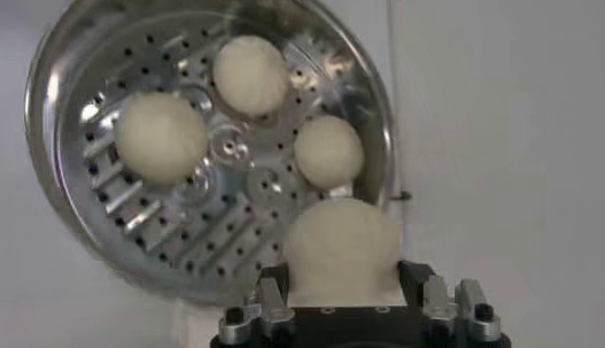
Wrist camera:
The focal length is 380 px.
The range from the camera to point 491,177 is 47.4 cm.
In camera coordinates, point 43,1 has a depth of 50.0 cm.
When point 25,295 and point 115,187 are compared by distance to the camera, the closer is point 115,187.
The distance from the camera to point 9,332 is 40.3 cm.
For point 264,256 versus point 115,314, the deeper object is point 115,314.
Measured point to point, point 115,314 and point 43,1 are 39.6 cm apart.
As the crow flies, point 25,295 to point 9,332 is 3.7 cm.
